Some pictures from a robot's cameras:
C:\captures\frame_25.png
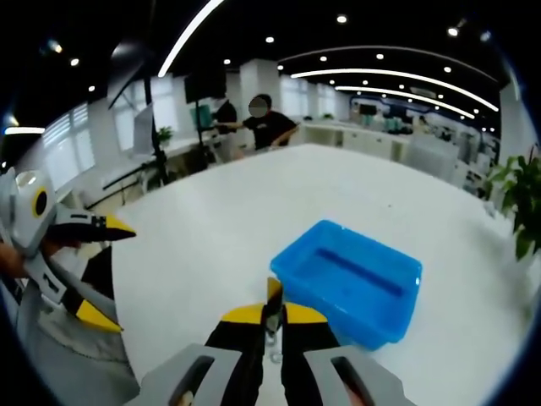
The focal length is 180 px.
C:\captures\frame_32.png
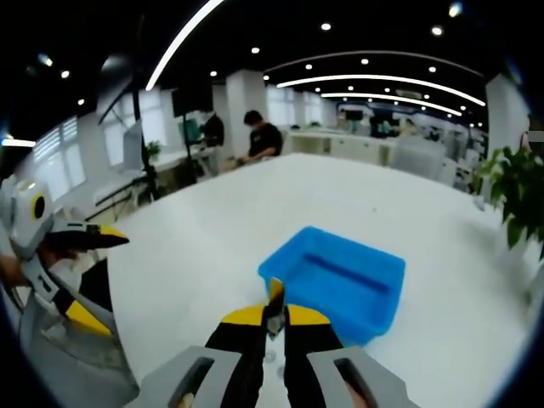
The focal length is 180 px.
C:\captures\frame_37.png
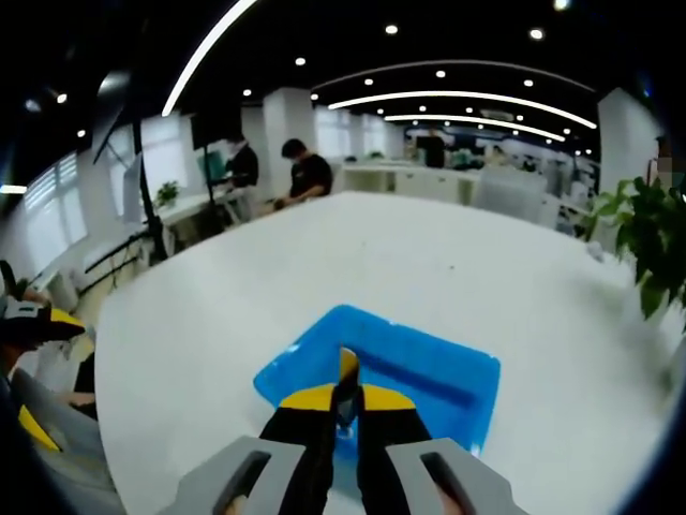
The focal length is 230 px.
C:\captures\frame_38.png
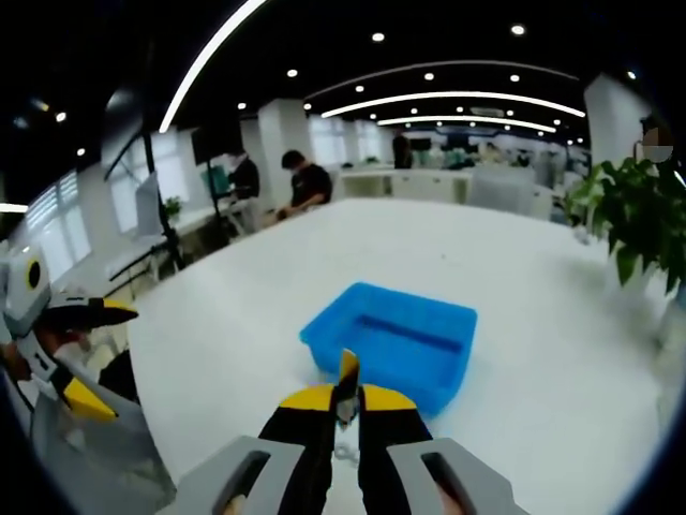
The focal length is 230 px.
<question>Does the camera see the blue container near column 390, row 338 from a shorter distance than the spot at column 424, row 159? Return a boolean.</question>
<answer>True</answer>
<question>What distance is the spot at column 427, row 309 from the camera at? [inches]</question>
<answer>About 10.5 inches</answer>
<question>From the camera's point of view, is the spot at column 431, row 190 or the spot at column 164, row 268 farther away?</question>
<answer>The spot at column 431, row 190</answer>
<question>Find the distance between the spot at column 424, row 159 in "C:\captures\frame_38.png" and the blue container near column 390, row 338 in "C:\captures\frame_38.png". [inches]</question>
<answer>About 205.7 inches</answer>
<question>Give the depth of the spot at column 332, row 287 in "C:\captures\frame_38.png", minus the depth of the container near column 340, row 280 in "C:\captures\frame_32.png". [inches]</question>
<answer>6.8 inches</answer>
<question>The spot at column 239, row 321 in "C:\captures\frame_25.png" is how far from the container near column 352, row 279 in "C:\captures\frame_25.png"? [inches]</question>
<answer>About 8.1 inches</answer>
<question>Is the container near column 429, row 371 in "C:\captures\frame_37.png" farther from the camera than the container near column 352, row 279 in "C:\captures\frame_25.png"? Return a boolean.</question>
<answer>False</answer>
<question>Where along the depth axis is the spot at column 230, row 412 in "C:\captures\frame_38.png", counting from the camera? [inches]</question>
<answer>About 7.9 inches</answer>
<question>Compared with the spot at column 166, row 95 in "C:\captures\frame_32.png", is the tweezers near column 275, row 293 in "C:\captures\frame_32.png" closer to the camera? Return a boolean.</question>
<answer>True</answer>
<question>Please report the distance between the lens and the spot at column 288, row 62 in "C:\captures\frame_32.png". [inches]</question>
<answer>About 107.1 inches</answer>
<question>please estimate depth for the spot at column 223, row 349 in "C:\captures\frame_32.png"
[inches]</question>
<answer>About 2.2 inches</answer>
